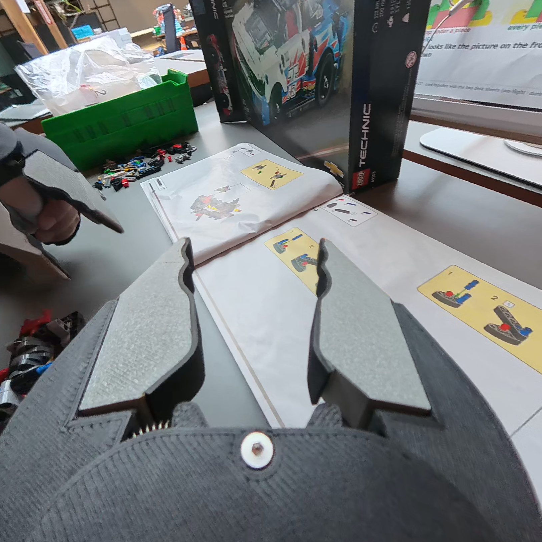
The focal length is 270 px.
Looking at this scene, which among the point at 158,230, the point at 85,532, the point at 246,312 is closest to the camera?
the point at 85,532

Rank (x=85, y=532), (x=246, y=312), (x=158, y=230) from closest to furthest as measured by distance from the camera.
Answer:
(x=85, y=532) < (x=246, y=312) < (x=158, y=230)

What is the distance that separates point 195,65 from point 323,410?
1073 mm

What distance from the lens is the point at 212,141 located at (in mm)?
520

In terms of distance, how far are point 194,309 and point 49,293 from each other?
0.933 feet

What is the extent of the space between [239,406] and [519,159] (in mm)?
375

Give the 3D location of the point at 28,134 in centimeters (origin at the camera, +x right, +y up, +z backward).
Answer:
(-21.4, 12.1, -22.3)

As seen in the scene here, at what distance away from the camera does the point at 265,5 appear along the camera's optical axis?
0.319m

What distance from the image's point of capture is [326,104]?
0.283 m

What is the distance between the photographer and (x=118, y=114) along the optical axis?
492 millimetres

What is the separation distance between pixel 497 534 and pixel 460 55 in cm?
34.5

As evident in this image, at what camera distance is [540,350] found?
164 millimetres

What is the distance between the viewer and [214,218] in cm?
31.1

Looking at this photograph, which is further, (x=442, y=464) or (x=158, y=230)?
(x=158, y=230)

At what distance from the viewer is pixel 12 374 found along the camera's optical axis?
17.7cm

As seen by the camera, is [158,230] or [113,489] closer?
[113,489]

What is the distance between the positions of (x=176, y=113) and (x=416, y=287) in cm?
56.4

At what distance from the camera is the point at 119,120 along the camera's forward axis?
0.499 metres

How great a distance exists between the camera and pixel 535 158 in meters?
0.297

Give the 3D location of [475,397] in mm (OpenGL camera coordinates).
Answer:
(47, -30, -67)

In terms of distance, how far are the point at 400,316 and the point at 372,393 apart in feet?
0.106

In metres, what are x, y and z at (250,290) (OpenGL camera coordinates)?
(-0.018, -0.017, -0.231)

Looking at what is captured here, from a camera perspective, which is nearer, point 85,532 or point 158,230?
point 85,532
